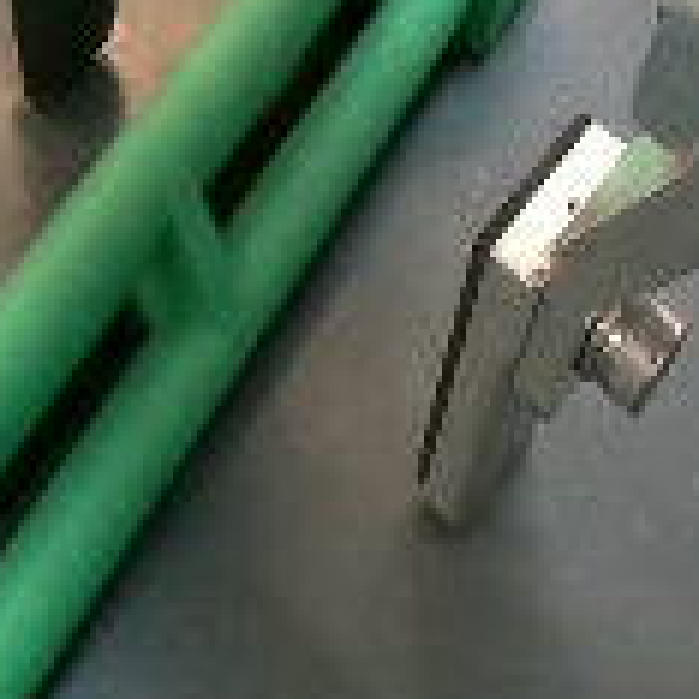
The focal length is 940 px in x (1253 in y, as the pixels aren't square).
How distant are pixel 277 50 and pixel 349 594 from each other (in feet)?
0.19

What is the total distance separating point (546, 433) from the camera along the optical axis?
142 mm

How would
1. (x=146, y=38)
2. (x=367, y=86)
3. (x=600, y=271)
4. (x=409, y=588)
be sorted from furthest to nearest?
(x=146, y=38), (x=367, y=86), (x=409, y=588), (x=600, y=271)

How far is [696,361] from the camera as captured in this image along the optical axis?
0.495 ft

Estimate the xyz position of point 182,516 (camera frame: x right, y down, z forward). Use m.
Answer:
(-0.023, 0.018, 0.129)

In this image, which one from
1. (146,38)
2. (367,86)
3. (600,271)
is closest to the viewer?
(600,271)

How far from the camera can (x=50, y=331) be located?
0.11 metres

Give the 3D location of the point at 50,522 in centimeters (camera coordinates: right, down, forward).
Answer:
(-3.7, 1.6, 11.2)

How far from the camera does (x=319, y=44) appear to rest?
174 mm

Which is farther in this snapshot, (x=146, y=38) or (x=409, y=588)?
(x=146, y=38)

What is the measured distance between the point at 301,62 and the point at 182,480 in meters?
0.07

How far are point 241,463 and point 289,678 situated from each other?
0.03 m

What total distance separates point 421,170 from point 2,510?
0.271 feet

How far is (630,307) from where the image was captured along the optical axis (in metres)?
0.11

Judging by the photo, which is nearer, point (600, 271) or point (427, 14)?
point (600, 271)

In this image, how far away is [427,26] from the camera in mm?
161

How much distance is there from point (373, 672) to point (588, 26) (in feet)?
0.36

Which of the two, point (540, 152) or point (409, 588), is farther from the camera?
point (540, 152)

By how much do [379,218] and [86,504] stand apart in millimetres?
66

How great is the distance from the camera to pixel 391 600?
126 mm

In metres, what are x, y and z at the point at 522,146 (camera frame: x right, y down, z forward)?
(0.029, -0.026, 0.170)

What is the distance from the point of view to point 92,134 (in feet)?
0.53

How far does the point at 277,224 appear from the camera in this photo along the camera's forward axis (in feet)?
0.46
